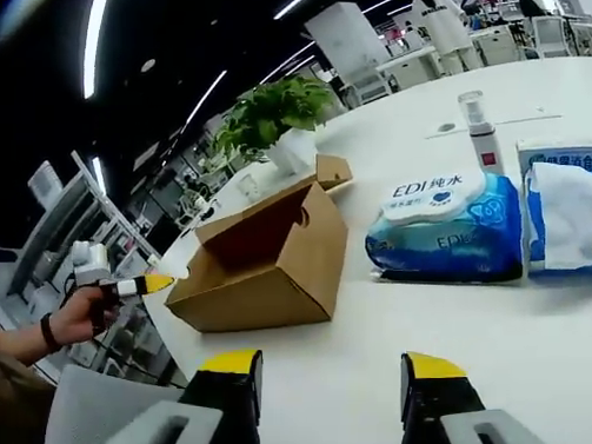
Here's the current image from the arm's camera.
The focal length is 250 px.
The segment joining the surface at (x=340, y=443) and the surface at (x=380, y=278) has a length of 17.1 centimetres.
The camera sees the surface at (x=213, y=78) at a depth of 444.3 centimetres.
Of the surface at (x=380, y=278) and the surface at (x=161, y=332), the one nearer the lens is the surface at (x=380, y=278).
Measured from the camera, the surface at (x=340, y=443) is 13.5 centimetres away.
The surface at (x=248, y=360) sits 9.0 centimetres from the camera.
